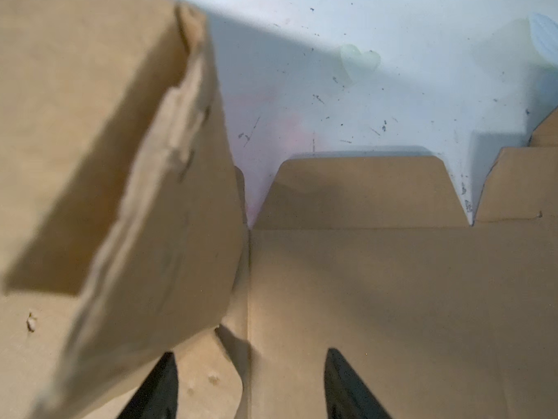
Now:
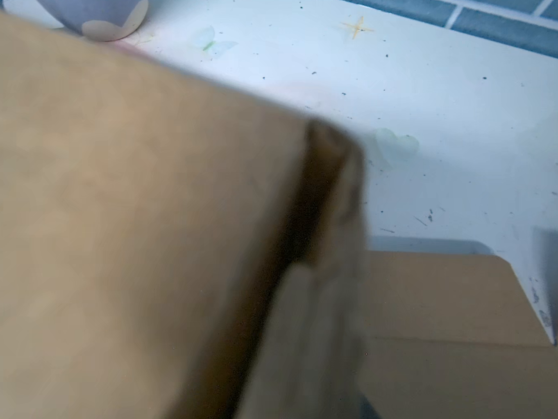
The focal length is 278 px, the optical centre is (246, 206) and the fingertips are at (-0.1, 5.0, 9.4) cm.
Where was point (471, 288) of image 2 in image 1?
[409, 182]
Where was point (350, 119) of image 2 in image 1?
[317, 36]
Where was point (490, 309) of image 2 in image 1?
[423, 199]
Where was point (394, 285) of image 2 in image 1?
[346, 184]
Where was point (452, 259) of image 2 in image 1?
[396, 159]
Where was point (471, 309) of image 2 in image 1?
[407, 199]
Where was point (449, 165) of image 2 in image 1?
[406, 78]
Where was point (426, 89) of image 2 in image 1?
[393, 0]
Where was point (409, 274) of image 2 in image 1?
[359, 174]
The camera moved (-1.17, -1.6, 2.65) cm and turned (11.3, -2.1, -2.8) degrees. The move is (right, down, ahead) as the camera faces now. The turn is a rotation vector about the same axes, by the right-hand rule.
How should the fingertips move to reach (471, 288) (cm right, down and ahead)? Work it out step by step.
Match in image 1: (409, 182)
Lens distortion: small
Corrected for the turn = (409, 182) rotated by (-11.3, 2.1, 2.8) degrees = (424, 246)
Parallax in x = 424 - 471 = -47 px
Pixels from centre = 424 - 246 = 178 px
Depth = (focal length * move right - pixels from centre * move ahead) / parallax = (278 * (-1.17) - 178 * 2.65) / (-47) = (-325.26 - 471.7) / (-47) = -796.96 / (-47) = 17.0 cm
Right of the camera ≈ 13.8 cm
Down from the camera ≈ 4.6 cm
Offset = (right, down, depth) - fingertips = (13.8, 4.6, 17.0) - (-0.1, 5.0, 9.4) = (13.9, -0.4, 7.6) cm
Between the fingers? no
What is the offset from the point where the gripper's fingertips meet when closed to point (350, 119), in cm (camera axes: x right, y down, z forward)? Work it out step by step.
Match in image 1: (317, 36)
Lens distortion: small
Corrected for the turn = (317, 36) rotated by (-11.3, 2.1, 2.8) degrees = (327, 106)
Parallax in x = 327 - 350 = -23 px
Pixels from centre = 327 - 246 = 81 px
Depth = (focal length * move right - pixels from centre * move ahead) / parallax = (278 * (-1.17) - 81 * 2.65) / (-23) = (-325.26 - 214.65) / (-23) = -539.91 / (-23) = 23.5 cm
Right of the camera ≈ 8.9 cm
Down from the camera ≈ -6.9 cm
Offset = (right, down, depth) - fingertips = (8.9, -6.9, 23.5) - (-0.1, 5.0, 9.4) = (9.0, -11.9, 14.1) cm
Between the fingers? no
